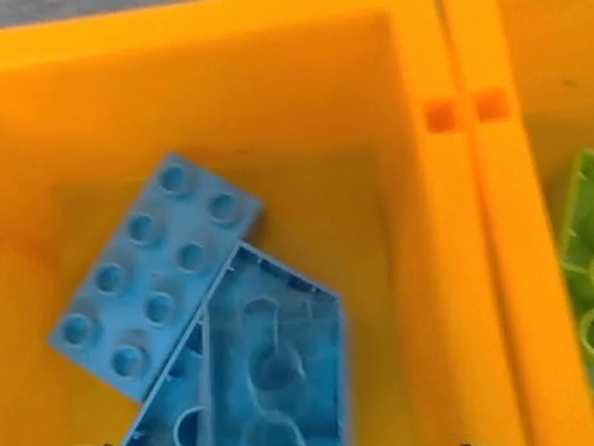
Depth of the blurred blue lego at x=278, y=419 from the viewer? Reply in plain English.
Answer:
Roughly 149 millimetres from the viewpoint.
Range to point x=292, y=112? Reply in plain English.
Answer:
Roughly 171 millimetres.
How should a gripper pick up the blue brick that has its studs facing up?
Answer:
Grip it across its two long sides and lift it straight up, taking care not to snag the bricks beside it.
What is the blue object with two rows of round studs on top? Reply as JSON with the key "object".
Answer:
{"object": "toy building brick"}
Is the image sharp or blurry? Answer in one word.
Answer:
Blurry
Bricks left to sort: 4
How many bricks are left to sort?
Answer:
There are 4 bricks left to sort.
